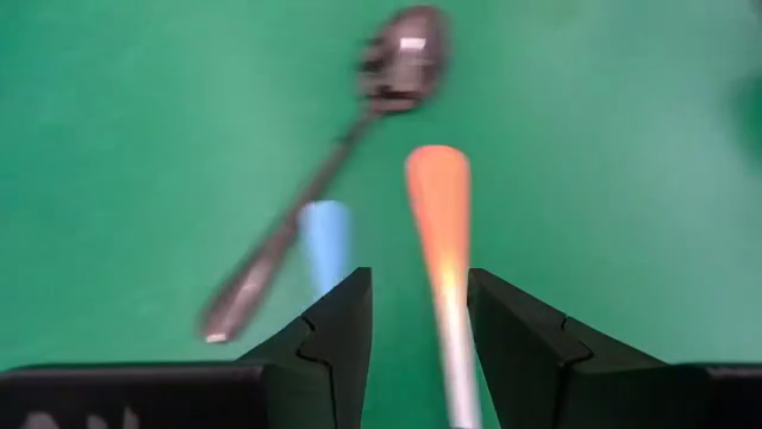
Sliding a ruler held flat across the picture from its top edge downward, which of the dark spoon near (403, 60) or the orange spoon near (437, 173) does the ruler reach first?
Answer: The dark spoon.
If the items were listed from top to bottom as they appear in the image, would the orange spoon near (437, 173) come before the dark spoon near (403, 60)?
Answer: No.
